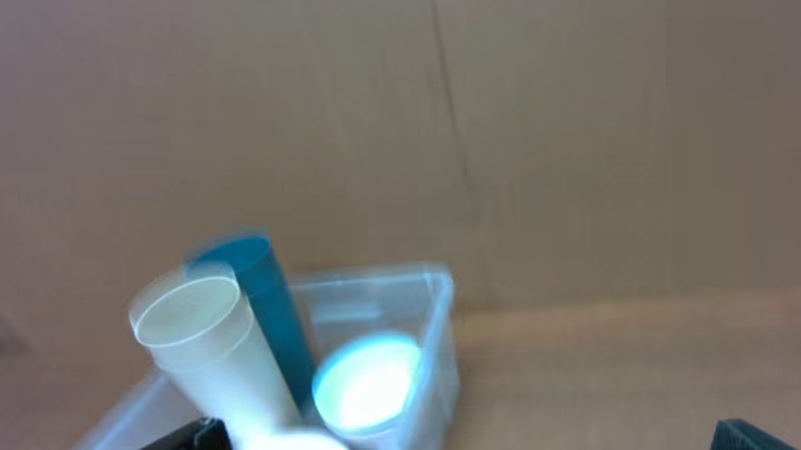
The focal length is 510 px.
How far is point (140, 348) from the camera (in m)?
0.807
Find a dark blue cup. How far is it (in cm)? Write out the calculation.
Pixel: (244, 250)
Opposite edges: (222, 241), (313, 361)
Size in pixels = sqrt((313 - 222)^2 + (361 - 241)^2) = 151 px
Actual size: about 17.0 cm
Distance from the camera = focal length * actual size / size in pixels = 510 * 17.0 / 151 = 57.4 cm
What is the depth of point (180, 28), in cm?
54.4
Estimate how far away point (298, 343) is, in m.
0.567
